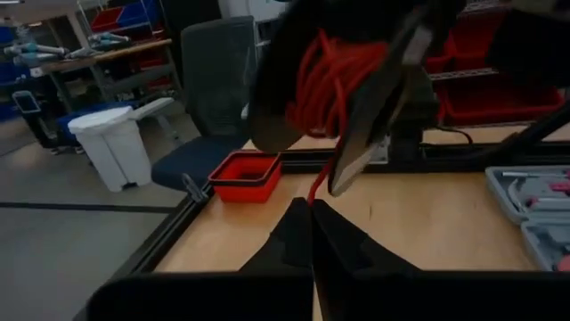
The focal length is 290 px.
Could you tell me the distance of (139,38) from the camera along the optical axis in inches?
160.10

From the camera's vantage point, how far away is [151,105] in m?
1.440

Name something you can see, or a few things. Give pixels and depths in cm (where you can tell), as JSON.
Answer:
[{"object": "cord", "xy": [313, 190]}, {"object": "small coil", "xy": [322, 80], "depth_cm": 9.3}]

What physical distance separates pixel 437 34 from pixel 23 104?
4.152m

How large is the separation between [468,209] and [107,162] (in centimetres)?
246.1

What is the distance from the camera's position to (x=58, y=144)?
329.3cm

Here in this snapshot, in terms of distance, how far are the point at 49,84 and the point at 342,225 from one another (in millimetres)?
3935

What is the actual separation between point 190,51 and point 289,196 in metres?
1.229

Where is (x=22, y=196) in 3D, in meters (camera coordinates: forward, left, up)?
(2.580, 2.390, -0.305)

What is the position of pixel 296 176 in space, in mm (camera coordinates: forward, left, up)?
(584, -19, -27)

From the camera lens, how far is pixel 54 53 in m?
3.019

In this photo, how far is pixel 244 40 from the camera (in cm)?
133.6

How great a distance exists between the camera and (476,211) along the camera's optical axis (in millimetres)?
408

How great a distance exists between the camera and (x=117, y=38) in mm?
3499

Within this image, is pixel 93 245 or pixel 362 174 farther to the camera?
pixel 93 245

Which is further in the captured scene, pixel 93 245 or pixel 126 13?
pixel 126 13

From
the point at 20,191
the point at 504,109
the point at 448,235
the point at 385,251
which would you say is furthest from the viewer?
the point at 20,191

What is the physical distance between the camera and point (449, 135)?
1.940 ft
